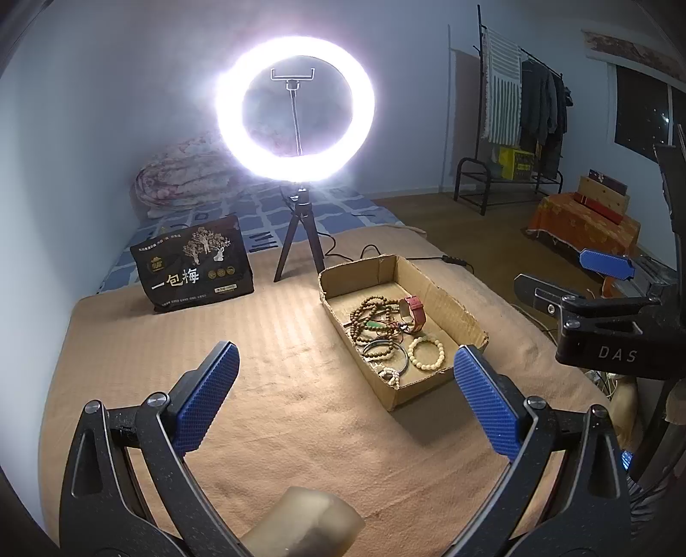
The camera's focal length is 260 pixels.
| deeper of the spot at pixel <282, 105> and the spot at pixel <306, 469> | spot at pixel <282, 105> |
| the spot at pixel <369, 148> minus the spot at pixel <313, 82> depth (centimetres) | 142.9 |
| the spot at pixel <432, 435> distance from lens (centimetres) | 26.8 |
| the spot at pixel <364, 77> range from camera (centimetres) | 35.6 |
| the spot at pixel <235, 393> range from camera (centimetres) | 32.2 |
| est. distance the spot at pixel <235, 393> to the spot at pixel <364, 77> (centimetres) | 53.3 |
